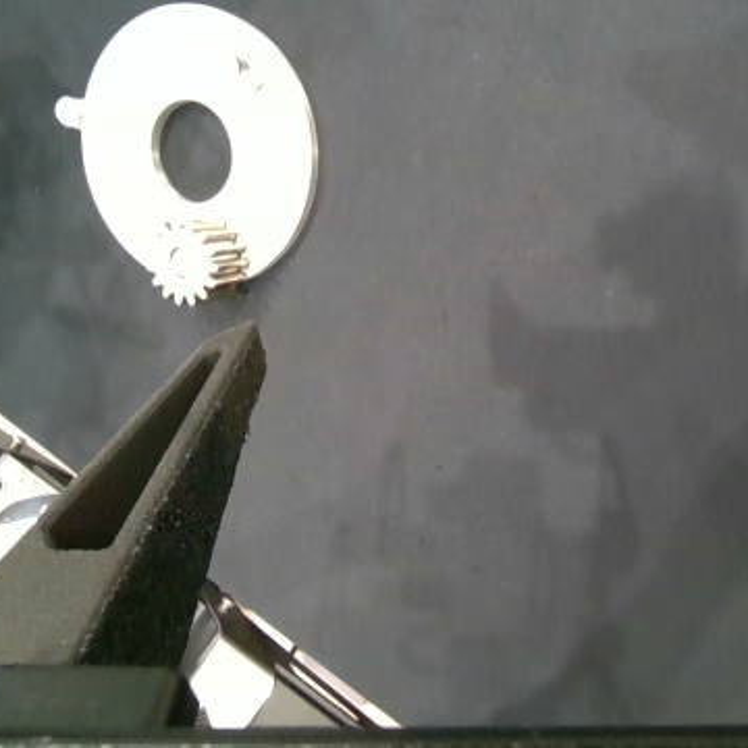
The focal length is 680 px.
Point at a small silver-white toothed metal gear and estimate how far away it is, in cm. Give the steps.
Location: (204, 252)
Edge pixels: (161, 262), (246, 262)
Size in pixels = 246 − 161 = 85 px
True size ≈ 4.0 cm
Depth = focal length × true size ÷ size in pixels = 680 × 4.0 ÷ 85 = 32.0 cm
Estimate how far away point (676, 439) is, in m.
0.32
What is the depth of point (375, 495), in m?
0.37
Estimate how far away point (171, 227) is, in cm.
32.7
